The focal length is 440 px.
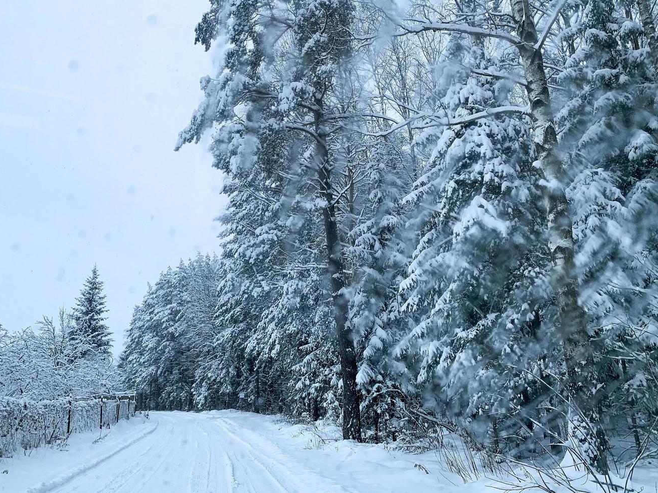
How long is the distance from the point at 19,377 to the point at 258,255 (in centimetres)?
785

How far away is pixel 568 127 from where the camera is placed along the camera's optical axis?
903cm

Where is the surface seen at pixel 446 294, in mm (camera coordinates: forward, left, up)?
(8666, -2307, -945)

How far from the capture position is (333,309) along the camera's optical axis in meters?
12.2

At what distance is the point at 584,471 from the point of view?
17.4 ft

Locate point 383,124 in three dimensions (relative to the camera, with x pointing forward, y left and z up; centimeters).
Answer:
(1466, -182, 408)

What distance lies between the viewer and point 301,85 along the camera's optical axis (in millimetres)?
10444

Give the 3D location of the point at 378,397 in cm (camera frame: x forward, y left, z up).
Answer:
(1206, -136, -414)

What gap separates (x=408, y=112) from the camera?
10.4m

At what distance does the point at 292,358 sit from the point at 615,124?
1649 centimetres

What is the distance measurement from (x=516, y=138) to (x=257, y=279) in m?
13.1

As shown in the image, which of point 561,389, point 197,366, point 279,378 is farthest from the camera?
point 197,366

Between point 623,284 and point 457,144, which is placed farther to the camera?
point 457,144

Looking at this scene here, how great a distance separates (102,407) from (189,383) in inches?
1243

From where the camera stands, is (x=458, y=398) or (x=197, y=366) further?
(x=197, y=366)

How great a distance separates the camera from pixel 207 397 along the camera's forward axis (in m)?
40.6

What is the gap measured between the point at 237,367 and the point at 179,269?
16.4 metres

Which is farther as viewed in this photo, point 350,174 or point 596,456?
point 350,174

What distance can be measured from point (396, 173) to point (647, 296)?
8.34 meters

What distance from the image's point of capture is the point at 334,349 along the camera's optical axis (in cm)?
1482

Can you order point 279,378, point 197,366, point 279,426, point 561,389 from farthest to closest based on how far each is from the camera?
point 197,366
point 279,378
point 279,426
point 561,389

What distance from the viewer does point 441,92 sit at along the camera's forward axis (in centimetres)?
1008

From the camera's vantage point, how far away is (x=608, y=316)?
6.99 meters
